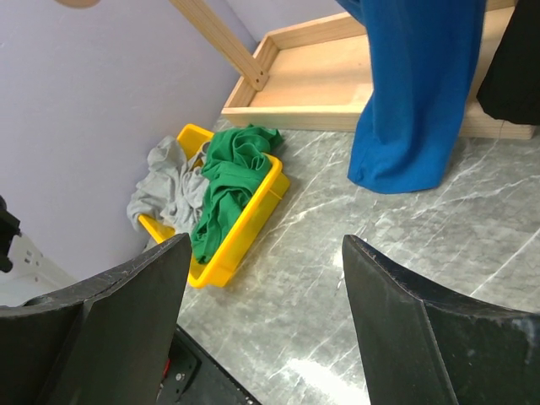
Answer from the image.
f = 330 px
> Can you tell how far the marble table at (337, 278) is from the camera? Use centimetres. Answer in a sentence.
The marble table at (337, 278) lies at roughly 45.3 centimetres from the camera.
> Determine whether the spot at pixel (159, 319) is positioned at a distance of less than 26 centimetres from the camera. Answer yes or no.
yes
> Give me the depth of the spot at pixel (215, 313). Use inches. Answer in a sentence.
In camera coordinates, the spot at pixel (215, 313) has a depth of 21.9 inches.
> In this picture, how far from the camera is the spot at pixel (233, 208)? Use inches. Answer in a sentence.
From the viewpoint of this photo, the spot at pixel (233, 208) is 21.7 inches away.
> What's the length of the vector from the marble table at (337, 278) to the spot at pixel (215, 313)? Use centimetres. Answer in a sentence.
The vector from the marble table at (337, 278) to the spot at pixel (215, 313) has a length of 22.9 centimetres.
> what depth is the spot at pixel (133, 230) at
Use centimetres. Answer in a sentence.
The spot at pixel (133, 230) has a depth from the camera of 80.5 centimetres.
